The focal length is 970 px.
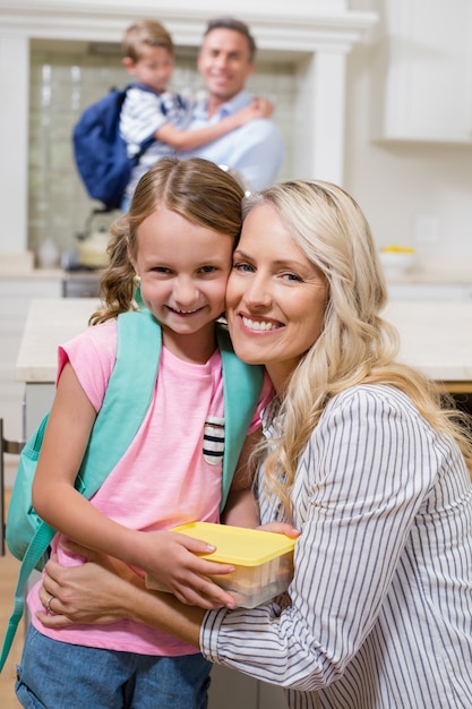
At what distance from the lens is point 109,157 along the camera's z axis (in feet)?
12.8

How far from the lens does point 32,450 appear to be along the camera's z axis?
138 cm

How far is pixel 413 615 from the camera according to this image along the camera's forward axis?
125cm

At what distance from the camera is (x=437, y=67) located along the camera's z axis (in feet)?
15.9

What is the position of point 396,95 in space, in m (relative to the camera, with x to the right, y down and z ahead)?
(0.80, -1.28, 4.82)

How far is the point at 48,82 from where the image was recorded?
4934 millimetres

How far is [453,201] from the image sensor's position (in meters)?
5.29

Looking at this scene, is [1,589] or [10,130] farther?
[10,130]

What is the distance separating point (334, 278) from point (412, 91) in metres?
3.86

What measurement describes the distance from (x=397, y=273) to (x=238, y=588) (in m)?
3.75

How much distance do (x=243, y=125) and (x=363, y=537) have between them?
2.84 m

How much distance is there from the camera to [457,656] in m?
1.24

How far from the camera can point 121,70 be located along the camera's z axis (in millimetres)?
4973

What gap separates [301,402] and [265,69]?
13.7ft

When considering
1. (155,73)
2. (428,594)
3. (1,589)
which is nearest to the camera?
(428,594)

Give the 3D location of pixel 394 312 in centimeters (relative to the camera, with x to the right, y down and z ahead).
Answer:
(42, -11, 260)

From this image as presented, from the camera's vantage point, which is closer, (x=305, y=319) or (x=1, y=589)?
(x=305, y=319)

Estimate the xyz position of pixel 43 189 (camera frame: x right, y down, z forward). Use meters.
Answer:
(-1.00, -0.85, 5.03)

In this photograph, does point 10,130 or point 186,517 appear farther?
point 10,130

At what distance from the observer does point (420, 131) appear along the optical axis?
4.86 metres

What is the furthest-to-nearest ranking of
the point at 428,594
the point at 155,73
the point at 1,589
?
the point at 155,73 > the point at 1,589 > the point at 428,594

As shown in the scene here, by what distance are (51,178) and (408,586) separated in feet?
13.6

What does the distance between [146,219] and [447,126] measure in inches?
153
